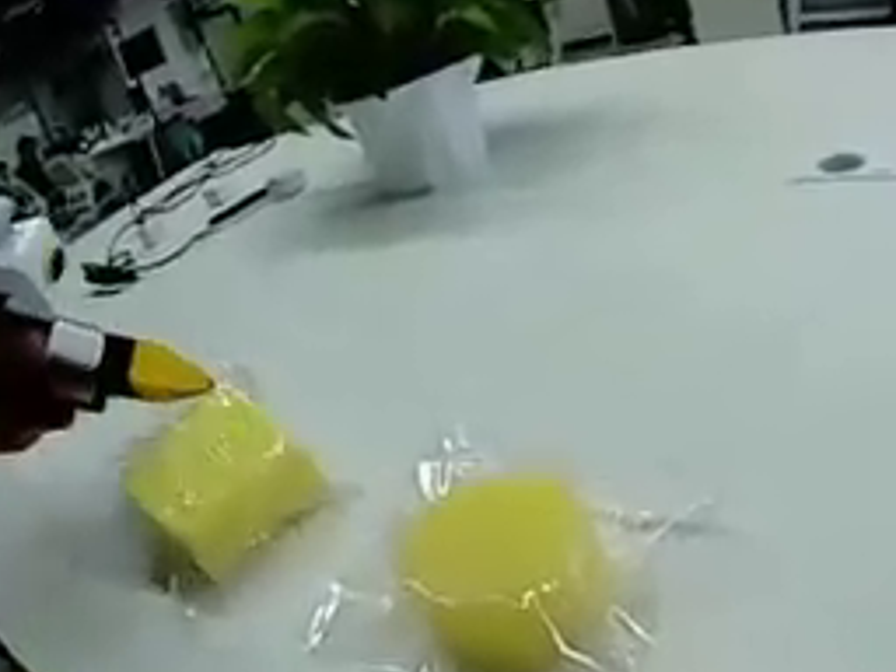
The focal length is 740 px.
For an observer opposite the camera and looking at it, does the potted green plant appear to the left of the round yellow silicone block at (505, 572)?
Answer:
No.
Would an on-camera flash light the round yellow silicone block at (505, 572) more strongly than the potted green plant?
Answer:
Yes.
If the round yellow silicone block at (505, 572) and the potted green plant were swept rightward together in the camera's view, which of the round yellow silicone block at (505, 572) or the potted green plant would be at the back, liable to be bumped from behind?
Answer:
The potted green plant.
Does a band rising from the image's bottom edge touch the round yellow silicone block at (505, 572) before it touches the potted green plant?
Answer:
Yes.
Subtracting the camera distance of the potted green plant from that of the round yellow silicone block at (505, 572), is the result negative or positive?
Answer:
Negative.
